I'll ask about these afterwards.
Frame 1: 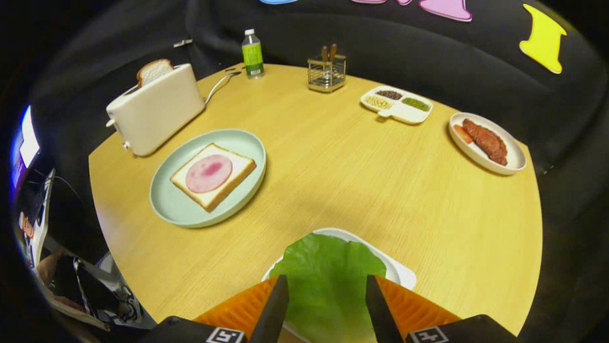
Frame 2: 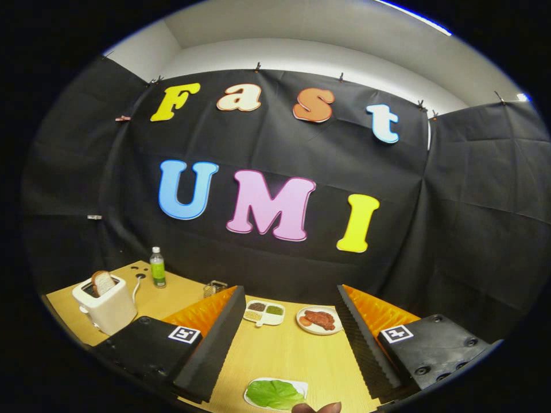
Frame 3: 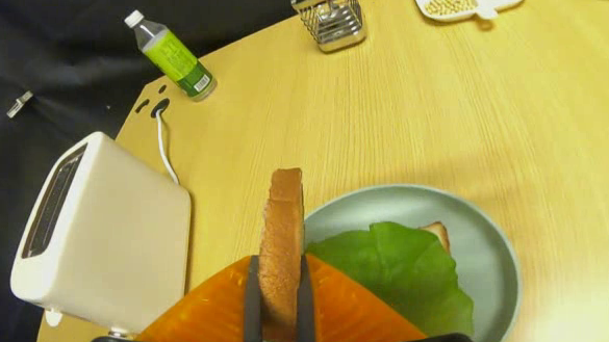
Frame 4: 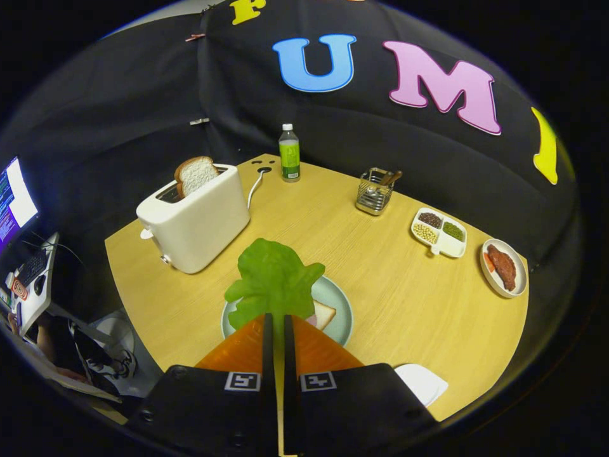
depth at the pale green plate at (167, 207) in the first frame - 11.3 inches
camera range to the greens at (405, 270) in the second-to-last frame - 8.7 inches
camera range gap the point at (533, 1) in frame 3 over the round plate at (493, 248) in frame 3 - 4.0 inches
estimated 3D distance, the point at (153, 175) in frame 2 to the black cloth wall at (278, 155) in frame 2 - 26.2 inches
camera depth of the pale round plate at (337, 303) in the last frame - 12.1 inches
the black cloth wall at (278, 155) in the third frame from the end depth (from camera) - 31.0 inches
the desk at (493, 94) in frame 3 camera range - 11.5 inches
